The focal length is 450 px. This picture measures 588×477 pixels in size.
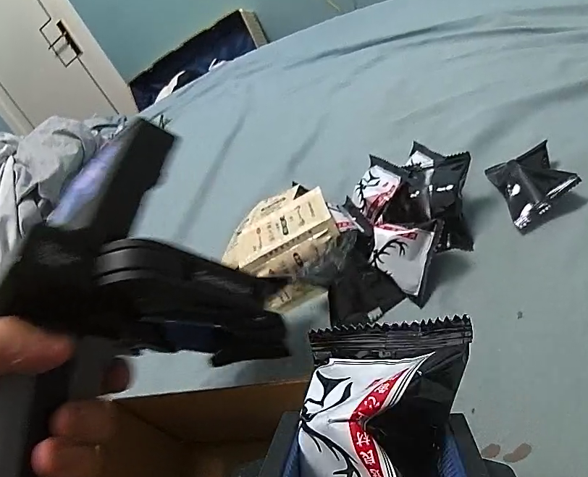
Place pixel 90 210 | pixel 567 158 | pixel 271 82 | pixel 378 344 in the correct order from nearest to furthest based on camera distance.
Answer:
pixel 378 344 < pixel 90 210 < pixel 567 158 < pixel 271 82

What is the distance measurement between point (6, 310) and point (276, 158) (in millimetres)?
384

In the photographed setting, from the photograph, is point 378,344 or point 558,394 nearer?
point 378,344

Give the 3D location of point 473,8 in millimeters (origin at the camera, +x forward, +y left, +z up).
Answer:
(613, -266, 386)

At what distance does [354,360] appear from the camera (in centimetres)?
11.5

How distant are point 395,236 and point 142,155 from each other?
160 millimetres

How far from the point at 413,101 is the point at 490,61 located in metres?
0.114

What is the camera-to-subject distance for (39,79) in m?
2.106

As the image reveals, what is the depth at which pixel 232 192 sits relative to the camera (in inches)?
19.49

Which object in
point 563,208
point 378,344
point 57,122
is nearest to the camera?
point 378,344

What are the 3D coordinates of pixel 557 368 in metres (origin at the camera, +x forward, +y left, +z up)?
(0.199, -0.138, -0.066)

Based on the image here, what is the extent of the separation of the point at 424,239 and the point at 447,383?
179mm

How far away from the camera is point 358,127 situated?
1.543ft

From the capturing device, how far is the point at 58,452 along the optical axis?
145 millimetres

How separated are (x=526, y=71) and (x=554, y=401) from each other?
0.366m

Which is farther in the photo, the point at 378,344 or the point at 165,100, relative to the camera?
the point at 165,100

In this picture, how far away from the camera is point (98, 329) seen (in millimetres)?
179

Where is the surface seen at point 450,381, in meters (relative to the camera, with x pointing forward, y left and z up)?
(0.103, -0.039, -0.035)

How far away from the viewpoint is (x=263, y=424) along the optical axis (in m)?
0.233

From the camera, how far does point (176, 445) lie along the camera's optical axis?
10.44 inches

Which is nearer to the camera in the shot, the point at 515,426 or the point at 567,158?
the point at 515,426

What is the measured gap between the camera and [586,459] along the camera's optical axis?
159 millimetres

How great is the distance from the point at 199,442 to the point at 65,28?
2326 millimetres
